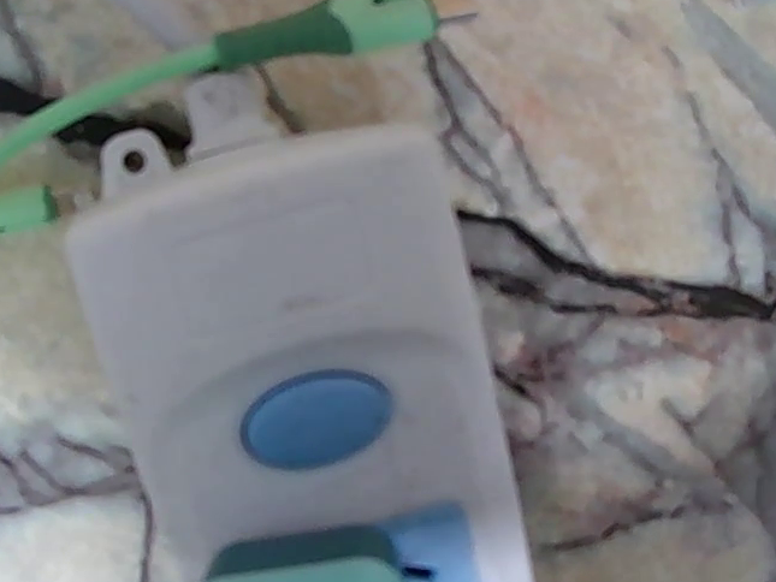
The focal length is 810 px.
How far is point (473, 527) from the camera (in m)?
0.111
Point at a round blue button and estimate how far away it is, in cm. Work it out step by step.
Position in the image: (315, 420)
Edges: (243, 444), (390, 395)
Span in pixels = √((390 − 243)² + (444 − 395)²) = 155 px
Actual span ≈ 2.1 cm
Depth = focal length × actual span ÷ span in pixels = 810 × 2.1 ÷ 155 = 11.0 cm
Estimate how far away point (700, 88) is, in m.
0.141
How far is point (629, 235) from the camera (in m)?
0.141
